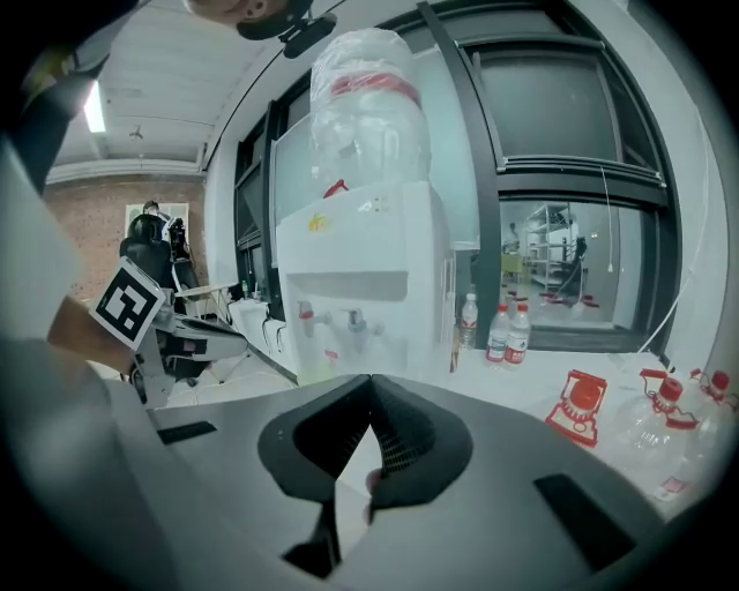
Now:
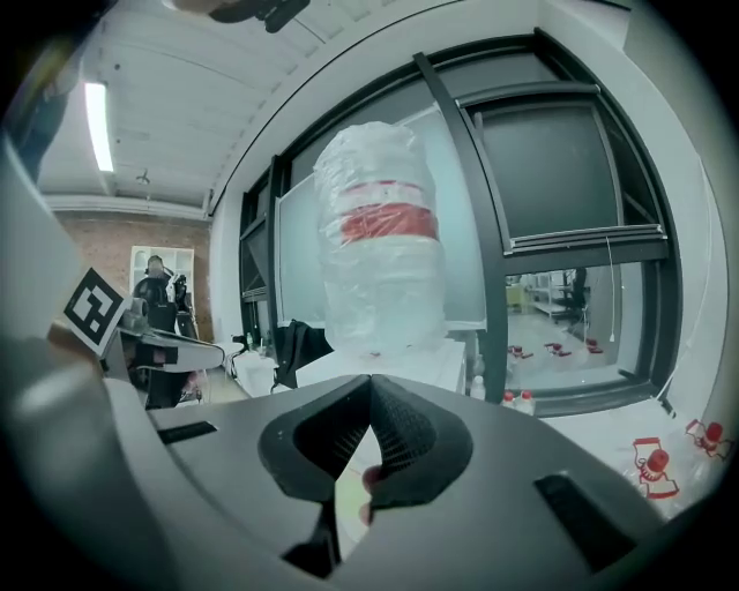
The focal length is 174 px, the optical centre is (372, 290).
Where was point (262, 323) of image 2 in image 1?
[257, 269]
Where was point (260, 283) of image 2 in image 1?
[255, 229]
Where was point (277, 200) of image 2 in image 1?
[273, 142]
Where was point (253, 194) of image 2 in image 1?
[248, 143]
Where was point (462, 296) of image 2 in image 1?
[455, 218]
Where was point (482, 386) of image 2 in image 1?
[474, 303]
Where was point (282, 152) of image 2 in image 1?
[279, 97]
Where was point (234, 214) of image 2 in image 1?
[229, 163]
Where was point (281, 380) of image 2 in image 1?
[272, 314]
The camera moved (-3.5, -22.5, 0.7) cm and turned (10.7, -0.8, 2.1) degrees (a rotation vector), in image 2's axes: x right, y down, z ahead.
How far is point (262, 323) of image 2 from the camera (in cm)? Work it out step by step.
In image 1: (257, 269)
Lens distortion: too large to triangulate
Depth ≈ 184.0 cm
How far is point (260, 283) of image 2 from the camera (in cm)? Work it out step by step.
In image 1: (255, 229)
Lens distortion: too large to triangulate
Depth ≈ 176.2 cm
